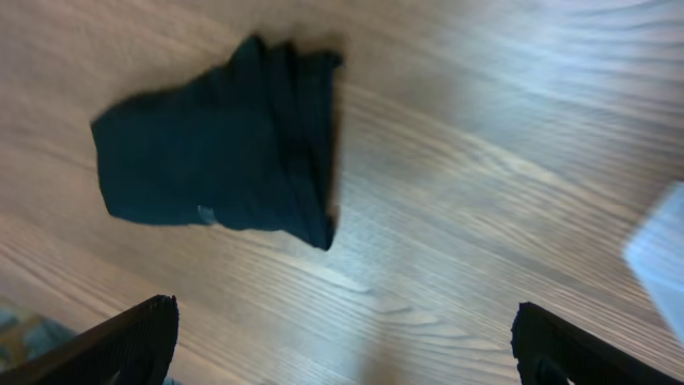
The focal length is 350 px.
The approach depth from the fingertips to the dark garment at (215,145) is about 0.173 m.
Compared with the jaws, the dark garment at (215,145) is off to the left.
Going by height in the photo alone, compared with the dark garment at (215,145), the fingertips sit lower.
